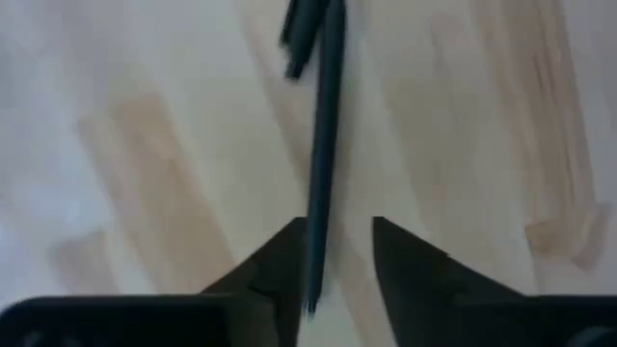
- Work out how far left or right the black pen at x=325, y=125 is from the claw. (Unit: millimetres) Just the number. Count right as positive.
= -4
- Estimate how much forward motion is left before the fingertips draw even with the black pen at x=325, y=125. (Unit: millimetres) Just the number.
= 35
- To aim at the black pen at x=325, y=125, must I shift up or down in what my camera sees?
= up
